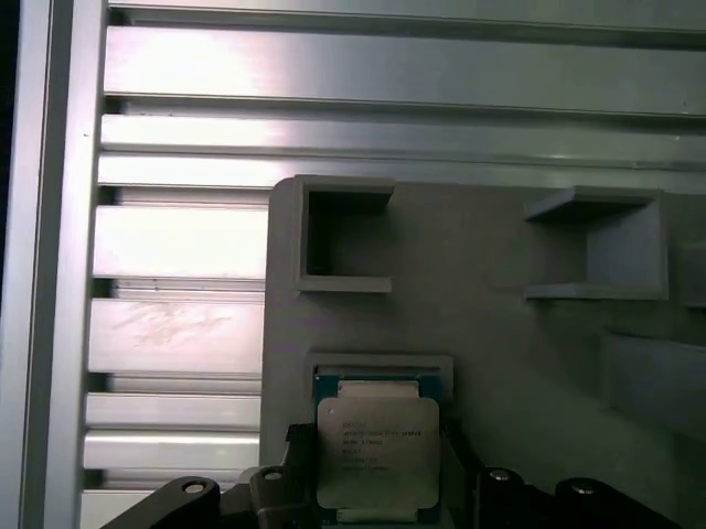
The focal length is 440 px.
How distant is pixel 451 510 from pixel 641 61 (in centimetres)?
20.8

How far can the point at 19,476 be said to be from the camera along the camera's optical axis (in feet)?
0.59

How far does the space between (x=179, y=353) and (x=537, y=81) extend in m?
0.20

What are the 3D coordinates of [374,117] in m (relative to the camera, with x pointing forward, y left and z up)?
(0.194, -0.011, 0.067)

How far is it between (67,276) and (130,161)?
56mm

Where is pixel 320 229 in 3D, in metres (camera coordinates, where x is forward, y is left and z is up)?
(0.179, 0.012, 0.016)

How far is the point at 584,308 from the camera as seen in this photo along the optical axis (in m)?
0.18

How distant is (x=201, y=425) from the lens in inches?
7.24

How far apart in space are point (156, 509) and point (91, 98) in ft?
0.57

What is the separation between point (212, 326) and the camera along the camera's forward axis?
0.19 metres

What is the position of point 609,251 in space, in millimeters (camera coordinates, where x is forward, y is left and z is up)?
(169, -101, 7)

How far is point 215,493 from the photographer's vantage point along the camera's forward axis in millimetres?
103

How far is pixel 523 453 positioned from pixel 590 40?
0.613 feet

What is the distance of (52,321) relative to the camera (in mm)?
184

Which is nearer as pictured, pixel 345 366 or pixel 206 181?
pixel 345 366

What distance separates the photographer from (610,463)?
0.595 ft

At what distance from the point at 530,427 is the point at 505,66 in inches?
6.22

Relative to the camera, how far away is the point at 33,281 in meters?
0.18

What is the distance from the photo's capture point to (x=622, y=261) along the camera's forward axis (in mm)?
162

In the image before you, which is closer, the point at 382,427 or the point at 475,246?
the point at 382,427

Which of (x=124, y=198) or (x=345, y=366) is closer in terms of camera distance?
(x=345, y=366)
